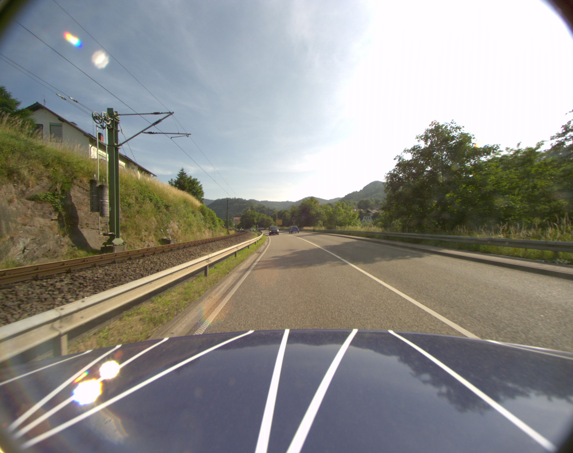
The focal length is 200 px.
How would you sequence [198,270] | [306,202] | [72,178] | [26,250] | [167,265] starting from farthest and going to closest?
[306,202], [72,178], [26,250], [167,265], [198,270]

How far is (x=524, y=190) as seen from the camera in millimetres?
22811

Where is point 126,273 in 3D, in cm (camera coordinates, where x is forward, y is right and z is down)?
(552, -443, 123)

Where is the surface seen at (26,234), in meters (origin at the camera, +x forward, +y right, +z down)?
(7.83, -10.17, 0.21)

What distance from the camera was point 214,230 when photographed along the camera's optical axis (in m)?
30.0

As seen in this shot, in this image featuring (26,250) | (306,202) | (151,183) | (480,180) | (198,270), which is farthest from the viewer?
(306,202)

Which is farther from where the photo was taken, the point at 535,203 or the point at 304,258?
the point at 535,203

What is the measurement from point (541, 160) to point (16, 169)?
39.0 metres

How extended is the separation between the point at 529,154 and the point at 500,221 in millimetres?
14662

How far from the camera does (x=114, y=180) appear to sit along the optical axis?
10.8m

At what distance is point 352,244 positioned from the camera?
14.8m

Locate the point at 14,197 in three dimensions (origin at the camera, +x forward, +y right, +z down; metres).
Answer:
(7.64, -10.36, -1.19)

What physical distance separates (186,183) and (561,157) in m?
55.6

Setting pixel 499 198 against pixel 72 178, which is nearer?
pixel 72 178

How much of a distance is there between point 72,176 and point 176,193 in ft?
38.5

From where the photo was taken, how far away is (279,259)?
33.9ft

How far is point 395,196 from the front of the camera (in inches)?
589

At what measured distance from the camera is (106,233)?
11423 mm

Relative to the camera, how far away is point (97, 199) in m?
9.81

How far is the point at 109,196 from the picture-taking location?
1056 cm

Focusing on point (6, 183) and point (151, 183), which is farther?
point (151, 183)

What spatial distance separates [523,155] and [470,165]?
16.1 metres

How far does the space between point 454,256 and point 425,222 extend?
6655 millimetres
